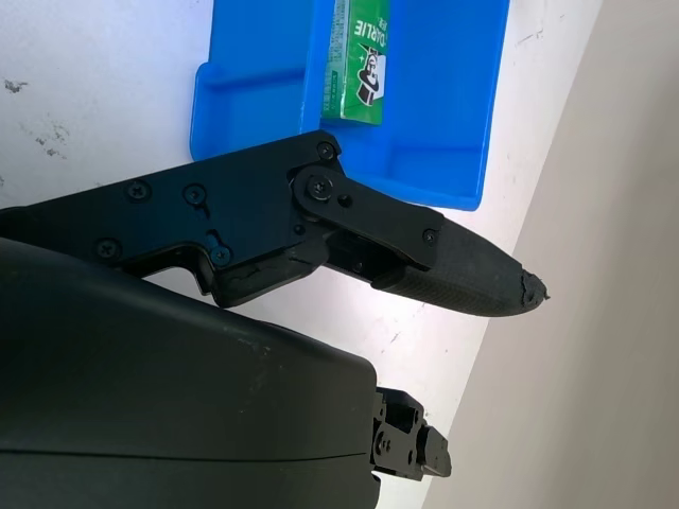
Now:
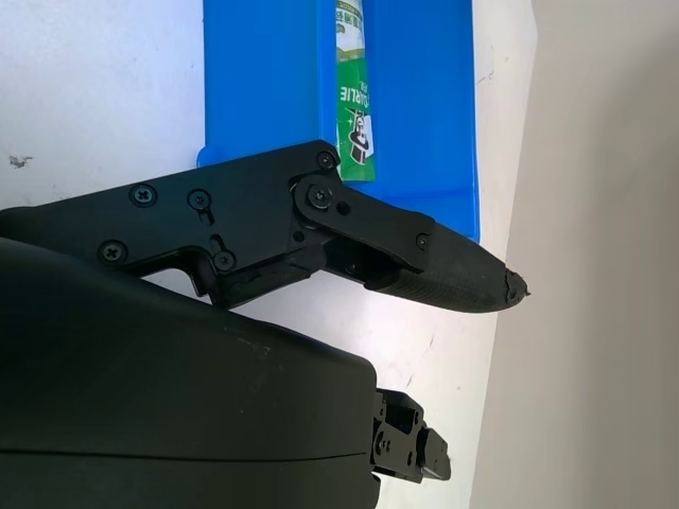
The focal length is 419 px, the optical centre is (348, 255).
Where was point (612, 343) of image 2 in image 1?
[612, 330]
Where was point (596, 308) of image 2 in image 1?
[603, 293]
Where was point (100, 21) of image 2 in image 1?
out of view
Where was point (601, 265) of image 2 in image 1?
[617, 252]
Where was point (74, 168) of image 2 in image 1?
[69, 98]
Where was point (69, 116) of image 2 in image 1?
[66, 44]
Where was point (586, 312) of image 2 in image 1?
[591, 296]
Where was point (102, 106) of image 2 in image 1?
[100, 37]
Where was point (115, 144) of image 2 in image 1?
[112, 78]
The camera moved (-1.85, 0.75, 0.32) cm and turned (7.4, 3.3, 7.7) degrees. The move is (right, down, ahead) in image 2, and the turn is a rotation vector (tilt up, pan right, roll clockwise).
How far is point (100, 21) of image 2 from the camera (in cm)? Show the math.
Same point in image 1: out of view, so can't triangulate
Depth by eye ≈ 14.9 cm
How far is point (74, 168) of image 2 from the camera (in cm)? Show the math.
Same point in image 1: (69, 98)
Lens distortion: small
Corrected for the turn = (69, 98) rotated by (-7.4, -3.3, -7.7) degrees = (28, 192)
Shift in x = 28 - 74 = -46 px
Pixels from centre = 28 - 348 = -320 px
Depth = (focal length * move right - pixels from centre * move ahead) / shift = (419 * (-1.85) - (-320) * 0.32) / (-46) = (-775.15 - (-102.4)) / (-46) = -672.75 / (-46) = 14.6 cm
